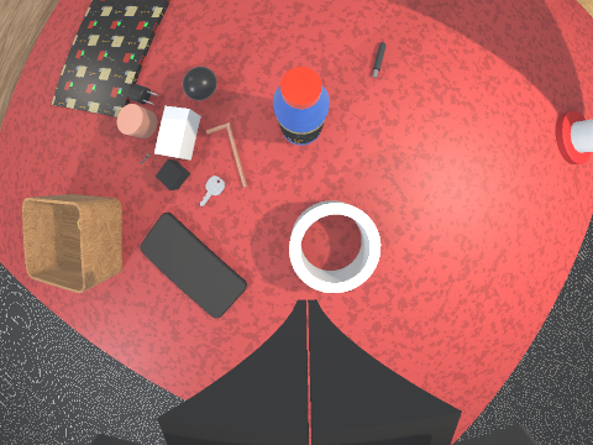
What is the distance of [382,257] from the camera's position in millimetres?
373

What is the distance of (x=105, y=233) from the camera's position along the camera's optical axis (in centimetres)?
33.5

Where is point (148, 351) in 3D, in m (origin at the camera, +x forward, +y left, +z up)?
(0.398, 0.227, -0.198)

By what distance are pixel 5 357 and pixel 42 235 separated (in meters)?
2.088

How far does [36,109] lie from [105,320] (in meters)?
0.373

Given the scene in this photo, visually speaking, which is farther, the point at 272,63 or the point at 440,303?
the point at 440,303

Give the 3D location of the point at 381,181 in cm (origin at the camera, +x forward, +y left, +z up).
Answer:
(36.1, -10.4, 5.1)

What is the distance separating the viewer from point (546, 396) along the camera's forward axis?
3.927 ft

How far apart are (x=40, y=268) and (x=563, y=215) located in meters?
0.807

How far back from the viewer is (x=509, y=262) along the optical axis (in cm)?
37.1

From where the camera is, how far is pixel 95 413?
1249 mm

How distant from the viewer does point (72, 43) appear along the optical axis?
0.339 meters

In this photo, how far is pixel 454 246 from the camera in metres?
0.369

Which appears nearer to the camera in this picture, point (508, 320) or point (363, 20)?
point (363, 20)

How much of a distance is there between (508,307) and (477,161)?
0.233 meters

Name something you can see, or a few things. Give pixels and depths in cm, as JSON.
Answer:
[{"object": "ball", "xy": [199, 83], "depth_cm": 31.0}, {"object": "phone", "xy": [192, 266], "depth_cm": 37.0}, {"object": "block", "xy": [172, 174], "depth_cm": 33.8}, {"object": "bottle", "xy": [300, 95], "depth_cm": 20.4}, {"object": "hex key", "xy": [234, 148], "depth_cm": 35.4}]

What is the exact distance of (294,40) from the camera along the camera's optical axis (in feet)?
1.115
